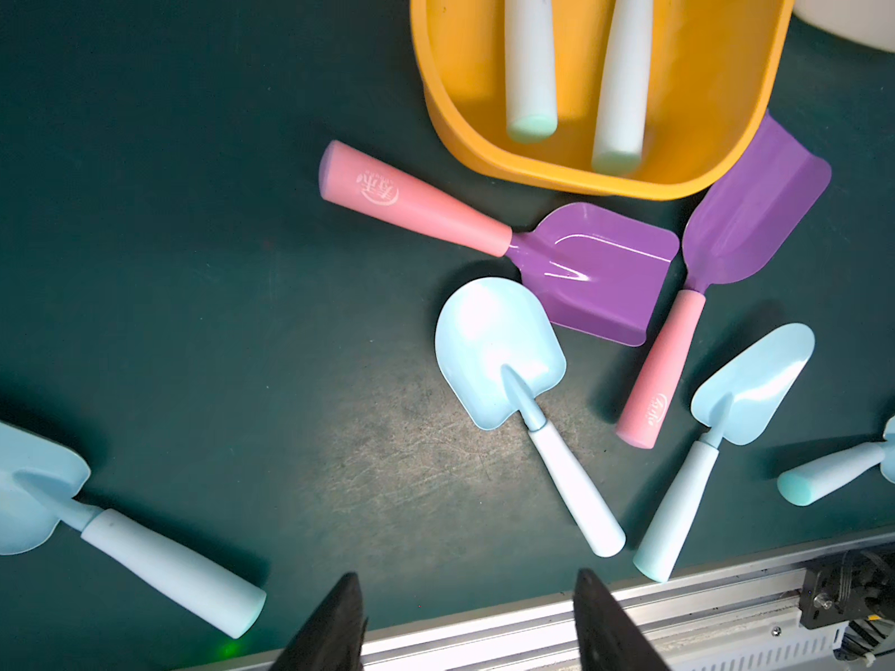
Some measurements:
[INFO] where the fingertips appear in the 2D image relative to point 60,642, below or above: above
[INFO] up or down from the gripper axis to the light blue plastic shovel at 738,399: down
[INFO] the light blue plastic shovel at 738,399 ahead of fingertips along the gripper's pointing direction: 0.177 metres
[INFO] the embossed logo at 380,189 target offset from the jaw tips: 0.044 metres to the left; 0.072 metres up; 0.134 metres forward
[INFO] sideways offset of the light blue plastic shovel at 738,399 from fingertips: 0.204 metres to the right
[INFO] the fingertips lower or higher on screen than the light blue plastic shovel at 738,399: lower
